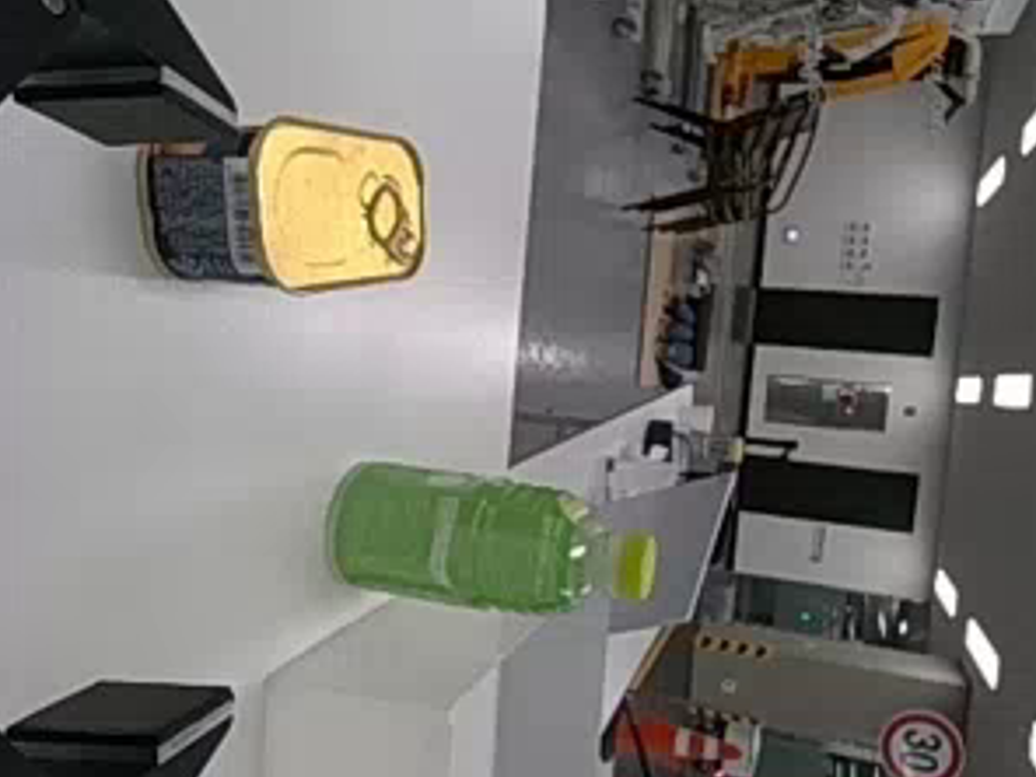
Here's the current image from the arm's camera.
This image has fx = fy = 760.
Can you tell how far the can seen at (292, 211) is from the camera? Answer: Roughly 25.0 cm.
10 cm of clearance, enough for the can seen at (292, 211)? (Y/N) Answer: Y.
